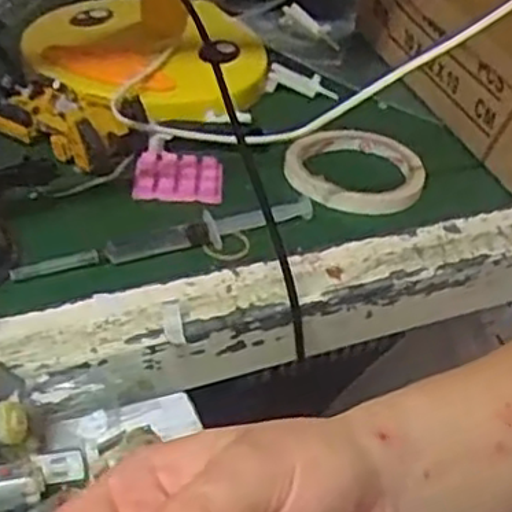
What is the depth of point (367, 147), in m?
0.577
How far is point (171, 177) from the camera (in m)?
0.552
